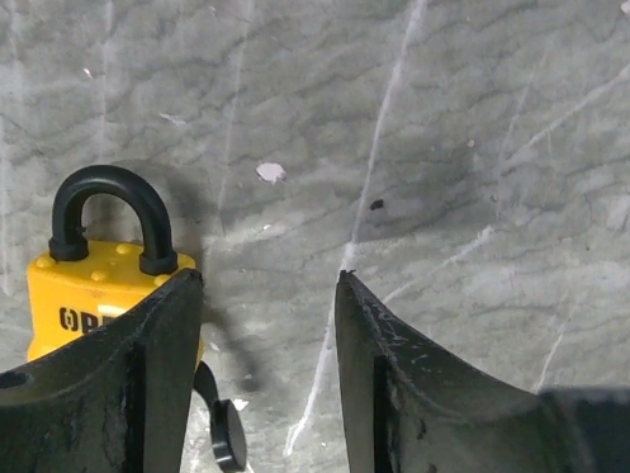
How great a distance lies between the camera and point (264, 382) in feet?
0.644

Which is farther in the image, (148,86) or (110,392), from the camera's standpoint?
(148,86)

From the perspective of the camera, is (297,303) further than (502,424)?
Yes

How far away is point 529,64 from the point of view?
13.8cm

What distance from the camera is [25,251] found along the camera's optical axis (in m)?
0.168

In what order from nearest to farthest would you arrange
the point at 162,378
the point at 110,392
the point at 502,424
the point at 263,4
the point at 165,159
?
1. the point at 502,424
2. the point at 110,392
3. the point at 162,378
4. the point at 263,4
5. the point at 165,159

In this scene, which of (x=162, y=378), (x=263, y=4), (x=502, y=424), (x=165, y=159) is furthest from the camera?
(x=165, y=159)

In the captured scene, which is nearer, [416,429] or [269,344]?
[416,429]

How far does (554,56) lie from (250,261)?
101 millimetres

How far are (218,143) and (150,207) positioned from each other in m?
0.025

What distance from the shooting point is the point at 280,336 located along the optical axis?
18.5 cm

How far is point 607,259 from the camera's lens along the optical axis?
0.553ft

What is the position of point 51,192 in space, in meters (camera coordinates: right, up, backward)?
(-0.078, 0.013, -0.157)

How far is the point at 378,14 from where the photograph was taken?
13.2cm

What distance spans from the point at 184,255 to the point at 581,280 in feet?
0.400

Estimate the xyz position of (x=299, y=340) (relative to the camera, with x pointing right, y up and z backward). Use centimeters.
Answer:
(-0.5, -3.5, -18.6)

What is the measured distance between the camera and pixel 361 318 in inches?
4.20

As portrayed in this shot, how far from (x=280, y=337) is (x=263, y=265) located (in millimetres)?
30

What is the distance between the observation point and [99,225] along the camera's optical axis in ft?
0.533

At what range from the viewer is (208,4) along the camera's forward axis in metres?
0.130

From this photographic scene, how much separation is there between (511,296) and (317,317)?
0.203ft

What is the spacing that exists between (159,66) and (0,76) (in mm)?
43

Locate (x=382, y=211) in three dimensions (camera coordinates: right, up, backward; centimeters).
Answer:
(1.9, 0.7, -16.0)
